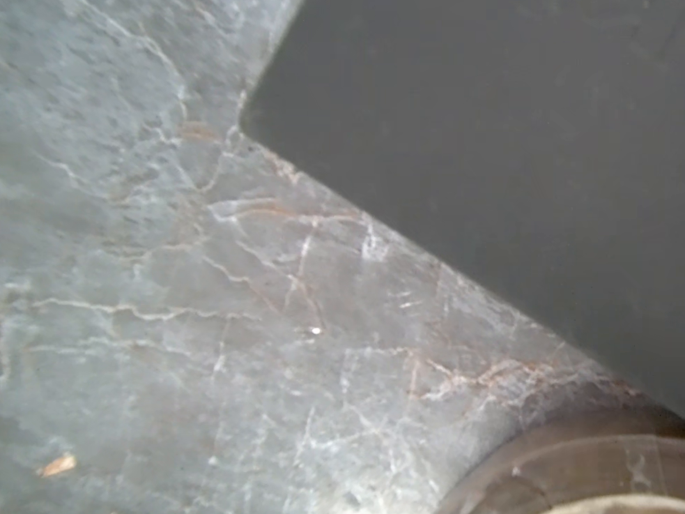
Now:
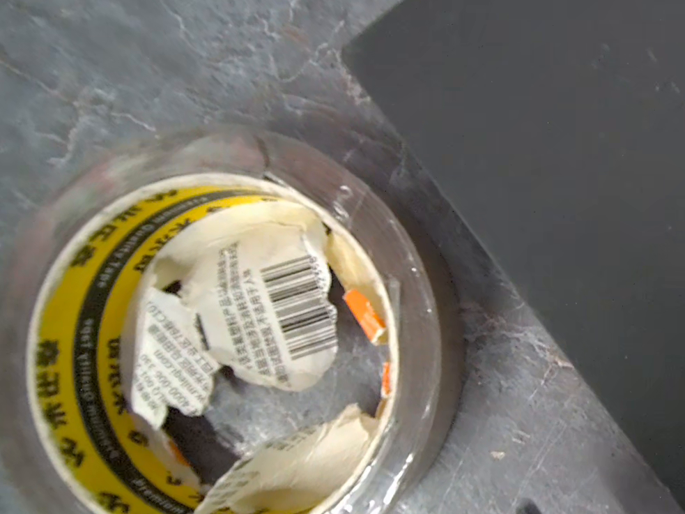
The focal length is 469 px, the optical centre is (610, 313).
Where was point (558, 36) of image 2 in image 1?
out of view
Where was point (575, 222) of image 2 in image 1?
[600, 221]
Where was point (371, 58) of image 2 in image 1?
[280, 116]
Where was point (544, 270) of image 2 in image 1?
[582, 298]
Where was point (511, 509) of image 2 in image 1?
out of view
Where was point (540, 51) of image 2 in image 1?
[481, 22]
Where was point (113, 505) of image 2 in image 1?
out of view
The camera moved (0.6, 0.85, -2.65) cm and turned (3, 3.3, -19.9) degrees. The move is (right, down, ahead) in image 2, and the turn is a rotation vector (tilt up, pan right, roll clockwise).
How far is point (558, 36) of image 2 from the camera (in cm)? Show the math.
Same point in image 1: out of view, so can't triangulate
Depth ≈ 10.9 cm
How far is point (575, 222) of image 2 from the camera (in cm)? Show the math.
Same point in image 1: (600, 221)
Lens distortion: small
With the camera's turn undone = (600, 221) rotated by (-3, -3.3, 19.9) degrees = (601, 243)
Parallax in x = 601 − 575 = 26 px
Pixels from centre = 601 − 610 = -9 px
Depth = (focal length × move right − pixels from centre × move ahead) ÷ parallax = (469 × 0.6 − (-9) × (-2.65)) ÷ 26 = (281.4 − 23.85) ÷ 26 = 257.55 ÷ 26 = 9.9 cm
